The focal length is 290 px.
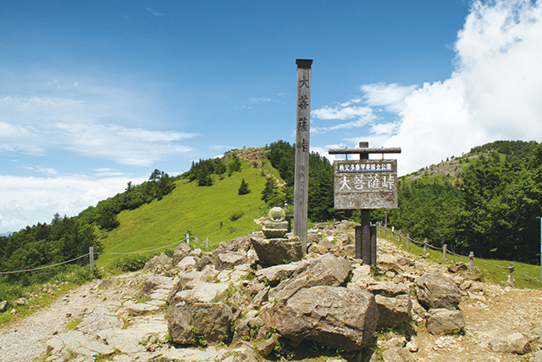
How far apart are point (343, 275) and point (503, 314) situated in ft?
17.5

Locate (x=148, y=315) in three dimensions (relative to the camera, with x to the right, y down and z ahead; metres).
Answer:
(-3.68, 4.05, 8.57)

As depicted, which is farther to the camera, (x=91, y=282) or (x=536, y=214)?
(x=536, y=214)

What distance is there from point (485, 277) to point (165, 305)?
13074 mm

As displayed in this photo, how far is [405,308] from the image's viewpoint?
7016mm

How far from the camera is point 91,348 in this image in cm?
621

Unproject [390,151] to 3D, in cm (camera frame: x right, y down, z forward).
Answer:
(436, -108, 1039)

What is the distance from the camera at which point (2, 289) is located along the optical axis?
1141 cm

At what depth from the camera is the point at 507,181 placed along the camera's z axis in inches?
1204

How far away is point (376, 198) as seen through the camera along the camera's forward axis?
405 inches

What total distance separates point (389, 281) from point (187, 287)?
6.30 m

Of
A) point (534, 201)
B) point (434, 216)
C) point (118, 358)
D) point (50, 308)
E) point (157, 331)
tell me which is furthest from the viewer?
point (434, 216)

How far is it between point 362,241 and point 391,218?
45585 millimetres

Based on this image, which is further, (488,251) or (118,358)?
(488,251)

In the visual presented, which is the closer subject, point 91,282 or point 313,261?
point 313,261

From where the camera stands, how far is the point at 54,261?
4553 cm

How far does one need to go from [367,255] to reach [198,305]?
6.26 m

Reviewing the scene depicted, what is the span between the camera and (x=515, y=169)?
3192 cm

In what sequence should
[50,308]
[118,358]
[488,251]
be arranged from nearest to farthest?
[118,358]
[50,308]
[488,251]

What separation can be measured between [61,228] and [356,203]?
65.4 metres

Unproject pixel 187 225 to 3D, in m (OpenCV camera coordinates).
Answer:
(-15.74, 8.47, 53.81)

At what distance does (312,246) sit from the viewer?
12.3m

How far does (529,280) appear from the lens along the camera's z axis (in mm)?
13766
